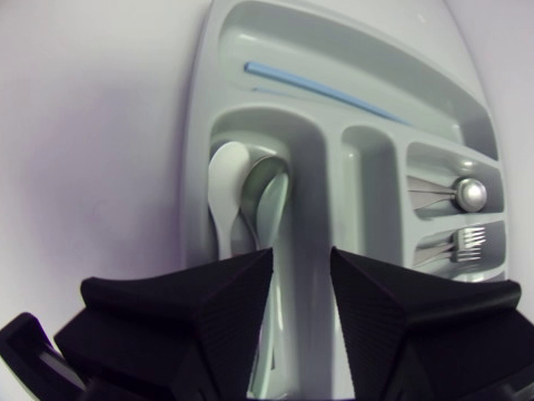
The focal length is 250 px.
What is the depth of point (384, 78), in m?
0.216
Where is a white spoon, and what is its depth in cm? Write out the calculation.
Pixel: (229, 166)
Opposite edges: (215, 233), (234, 141)
Apparent size = sqrt((234 - 215)^2 + (233 - 141)^2) = 94 px
Real size ≈ 4.8 cm
Depth = focal length * real size / apparent size = 250 * 4.8 / 94 = 12.8 cm
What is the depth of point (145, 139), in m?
0.115
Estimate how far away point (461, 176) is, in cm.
27.0
